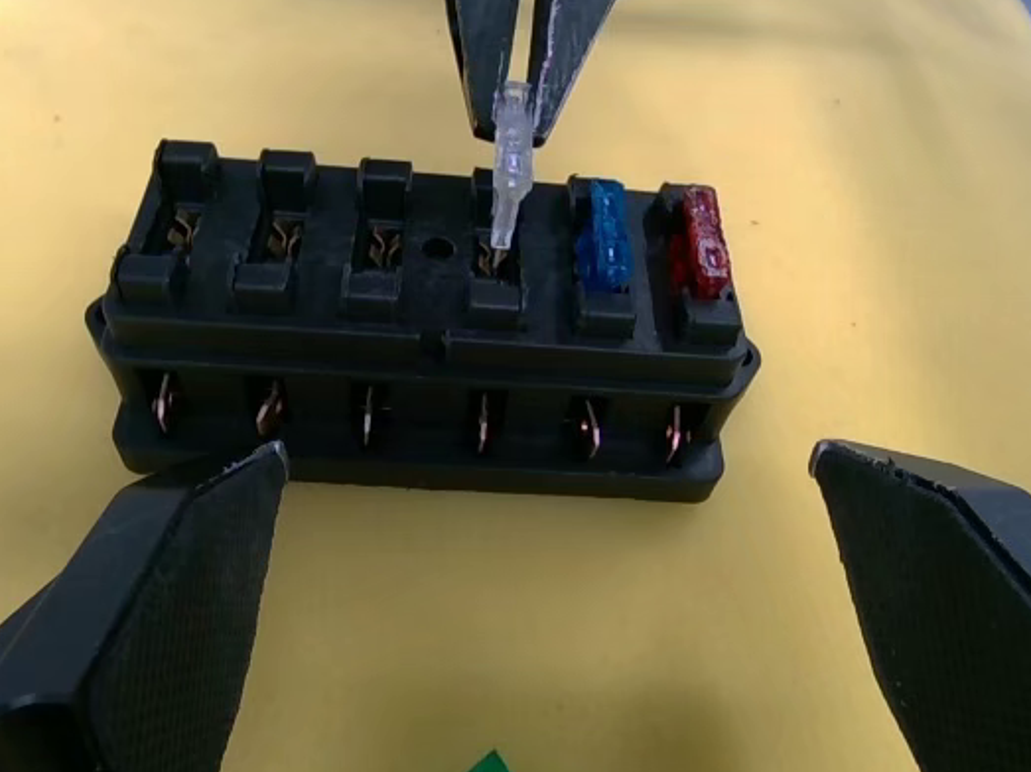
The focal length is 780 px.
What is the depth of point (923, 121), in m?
0.195
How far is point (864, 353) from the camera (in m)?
0.148
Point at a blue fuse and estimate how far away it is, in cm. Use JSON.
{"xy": [602, 249], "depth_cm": 11.3}
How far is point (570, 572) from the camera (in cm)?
11.9
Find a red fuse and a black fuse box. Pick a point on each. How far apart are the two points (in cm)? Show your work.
Red fuse: pixel (698, 249), depth ≈ 11.4 cm
Black fuse box: pixel (330, 310), depth ≈ 11.0 cm
Gap in the image plane ≈ 5.4 cm
Depth gap = 11.4 − 11.0 = 0.4 cm
Total distance = √(gap in the image plane² + depth gap²) = √(5.4² + 0.4²) = 5.4 cm
